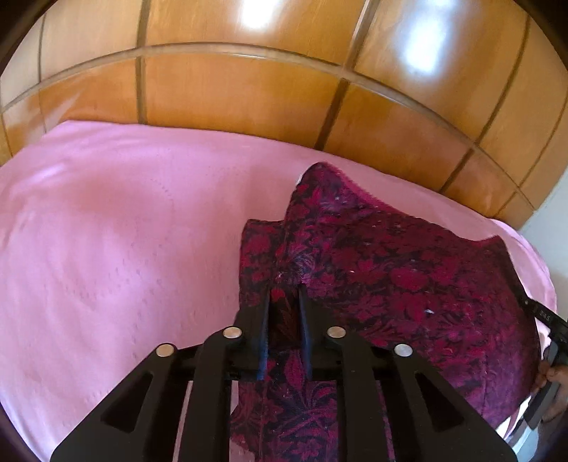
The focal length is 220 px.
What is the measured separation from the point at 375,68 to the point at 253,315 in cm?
41.3

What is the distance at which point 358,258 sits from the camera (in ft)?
0.445

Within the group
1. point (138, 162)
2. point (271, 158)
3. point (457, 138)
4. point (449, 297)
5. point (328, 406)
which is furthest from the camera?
point (457, 138)

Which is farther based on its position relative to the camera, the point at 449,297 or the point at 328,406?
the point at 449,297

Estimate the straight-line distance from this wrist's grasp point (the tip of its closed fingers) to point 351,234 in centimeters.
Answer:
6.3

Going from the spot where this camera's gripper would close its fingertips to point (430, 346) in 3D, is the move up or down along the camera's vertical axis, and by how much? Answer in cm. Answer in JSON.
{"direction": "down", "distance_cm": 3.4}

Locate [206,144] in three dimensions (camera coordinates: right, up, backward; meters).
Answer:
(-0.113, 0.133, -0.287)

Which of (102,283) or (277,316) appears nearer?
(277,316)

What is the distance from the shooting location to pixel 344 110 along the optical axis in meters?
0.345

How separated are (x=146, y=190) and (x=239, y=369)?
0.679 ft

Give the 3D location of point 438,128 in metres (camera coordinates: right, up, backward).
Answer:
(0.339, 0.234, -0.344)

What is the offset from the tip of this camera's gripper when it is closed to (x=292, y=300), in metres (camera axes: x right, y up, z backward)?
(0.005, 0.003, 0.027)

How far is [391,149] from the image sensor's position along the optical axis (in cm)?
40.1

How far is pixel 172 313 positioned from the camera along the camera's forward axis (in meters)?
0.128

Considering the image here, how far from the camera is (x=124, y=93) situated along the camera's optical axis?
274 millimetres

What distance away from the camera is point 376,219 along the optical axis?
163mm

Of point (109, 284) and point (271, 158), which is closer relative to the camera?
point (109, 284)

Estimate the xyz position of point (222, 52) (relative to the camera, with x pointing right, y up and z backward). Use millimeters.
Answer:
(-100, 301, -256)

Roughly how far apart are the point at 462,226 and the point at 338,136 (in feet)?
1.063

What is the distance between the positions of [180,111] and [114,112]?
0.534 ft

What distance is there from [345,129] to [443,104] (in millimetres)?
234

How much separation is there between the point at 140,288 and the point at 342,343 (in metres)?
0.139

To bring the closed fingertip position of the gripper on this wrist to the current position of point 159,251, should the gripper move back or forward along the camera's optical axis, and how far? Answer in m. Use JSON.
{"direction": "forward", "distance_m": 0.025}

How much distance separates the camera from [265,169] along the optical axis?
0.269 meters

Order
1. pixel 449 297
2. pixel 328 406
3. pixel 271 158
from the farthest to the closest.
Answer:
1. pixel 271 158
2. pixel 449 297
3. pixel 328 406

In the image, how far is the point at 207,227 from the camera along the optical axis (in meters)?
0.184

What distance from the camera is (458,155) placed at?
0.387 metres
